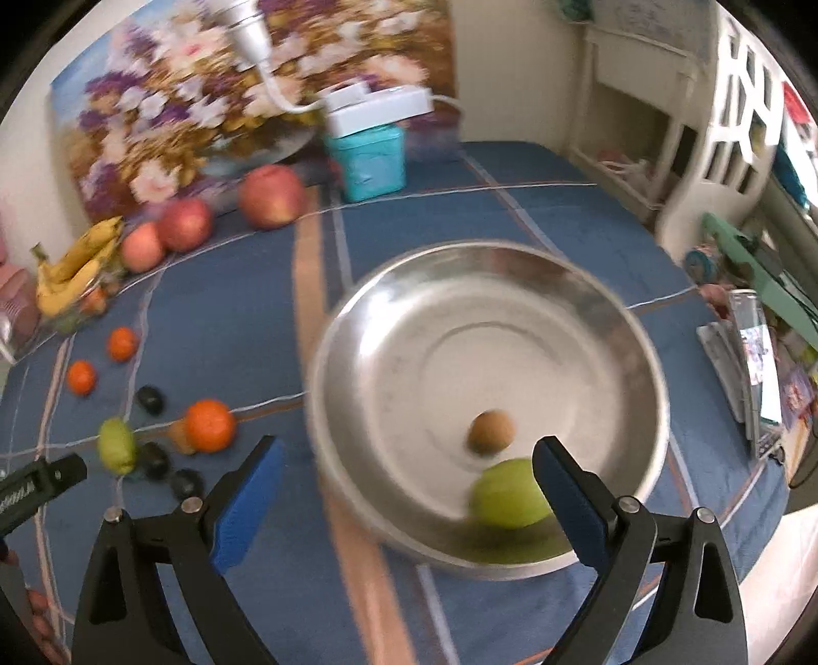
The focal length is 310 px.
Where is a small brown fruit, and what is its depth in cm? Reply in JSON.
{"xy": [492, 428], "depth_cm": 17.3}
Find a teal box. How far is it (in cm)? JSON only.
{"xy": [370, 160], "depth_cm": 29.4}
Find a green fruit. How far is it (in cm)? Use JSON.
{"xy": [506, 497], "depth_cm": 14.1}
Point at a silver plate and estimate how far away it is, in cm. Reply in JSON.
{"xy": [458, 331], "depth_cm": 23.0}
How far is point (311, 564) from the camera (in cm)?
14.6
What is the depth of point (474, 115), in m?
0.41
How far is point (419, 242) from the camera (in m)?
0.28
